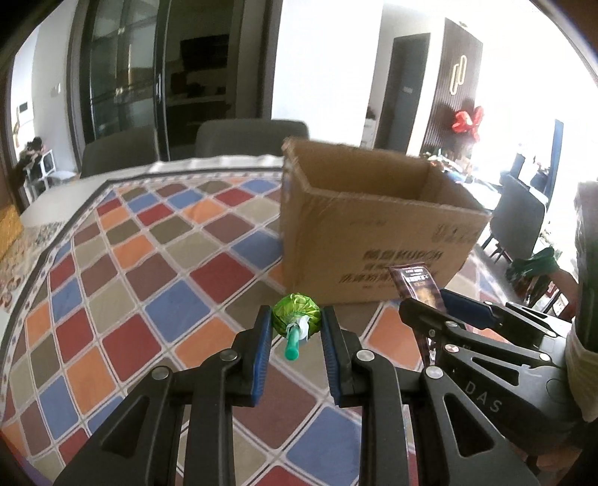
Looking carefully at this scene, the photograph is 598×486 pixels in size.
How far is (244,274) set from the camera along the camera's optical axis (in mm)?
294

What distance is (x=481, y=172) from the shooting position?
225.0cm

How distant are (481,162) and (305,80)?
2.656 m

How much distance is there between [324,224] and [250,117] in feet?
4.761

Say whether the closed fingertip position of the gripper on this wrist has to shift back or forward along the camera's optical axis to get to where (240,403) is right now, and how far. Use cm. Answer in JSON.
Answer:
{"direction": "back", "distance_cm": 6.9}

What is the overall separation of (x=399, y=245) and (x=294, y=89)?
129.5 centimetres

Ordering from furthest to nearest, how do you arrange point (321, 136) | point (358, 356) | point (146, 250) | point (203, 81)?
point (203, 81), point (321, 136), point (146, 250), point (358, 356)

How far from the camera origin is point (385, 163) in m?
0.289

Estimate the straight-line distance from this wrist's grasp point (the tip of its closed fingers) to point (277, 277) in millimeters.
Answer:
167

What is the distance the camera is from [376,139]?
123.88 inches

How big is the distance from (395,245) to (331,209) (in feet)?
0.263

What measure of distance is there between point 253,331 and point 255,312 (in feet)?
0.550

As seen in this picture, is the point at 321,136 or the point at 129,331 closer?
the point at 129,331

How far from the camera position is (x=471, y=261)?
36.5 cm

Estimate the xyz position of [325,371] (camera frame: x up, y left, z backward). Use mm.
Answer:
(-117, -29, -207)

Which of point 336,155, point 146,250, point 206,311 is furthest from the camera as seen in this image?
point 146,250

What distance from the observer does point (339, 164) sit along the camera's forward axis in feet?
0.941

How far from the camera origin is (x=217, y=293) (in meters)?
0.265

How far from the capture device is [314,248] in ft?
0.647

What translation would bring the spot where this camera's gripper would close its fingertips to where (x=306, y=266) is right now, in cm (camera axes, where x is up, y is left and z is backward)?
(2.3, -0.9, -8.1)

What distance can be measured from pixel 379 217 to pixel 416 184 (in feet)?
0.651

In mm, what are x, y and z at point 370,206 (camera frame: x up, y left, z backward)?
(37, -58, -170)

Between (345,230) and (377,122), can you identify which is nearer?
(345,230)

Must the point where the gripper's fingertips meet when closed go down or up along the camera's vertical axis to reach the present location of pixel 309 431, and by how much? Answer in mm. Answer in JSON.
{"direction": "down", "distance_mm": 123}

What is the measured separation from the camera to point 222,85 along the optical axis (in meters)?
2.419

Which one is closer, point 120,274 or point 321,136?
point 120,274

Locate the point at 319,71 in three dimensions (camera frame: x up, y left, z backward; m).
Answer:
(1.057, -0.136, -1.017)
